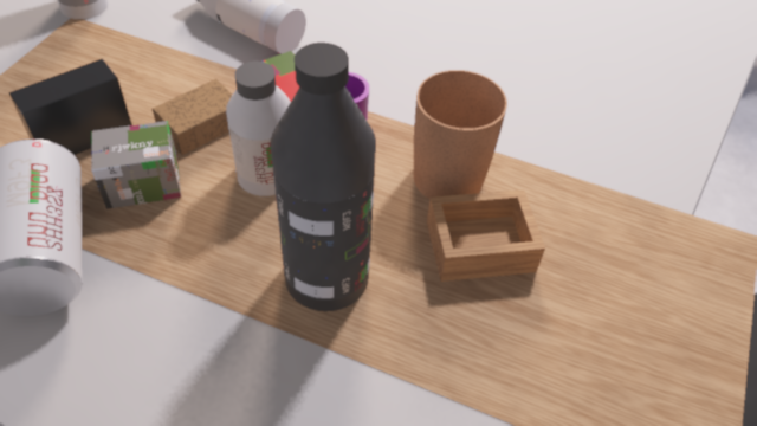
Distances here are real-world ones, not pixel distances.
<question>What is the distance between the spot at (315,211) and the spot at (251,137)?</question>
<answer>About 5.3 inches</answer>
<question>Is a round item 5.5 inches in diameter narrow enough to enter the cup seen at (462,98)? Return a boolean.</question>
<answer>False</answer>
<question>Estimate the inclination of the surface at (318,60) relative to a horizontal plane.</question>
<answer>About 0 degrees</answer>
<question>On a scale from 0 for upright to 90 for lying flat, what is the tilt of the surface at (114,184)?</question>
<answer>About 0 degrees</answer>
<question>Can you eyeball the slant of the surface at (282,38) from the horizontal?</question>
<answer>About 90 degrees</answer>
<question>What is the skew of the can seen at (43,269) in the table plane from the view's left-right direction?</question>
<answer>About 75 degrees</answer>
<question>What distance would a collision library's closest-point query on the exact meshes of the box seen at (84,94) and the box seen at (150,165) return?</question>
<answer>About 1.3 inches</answer>
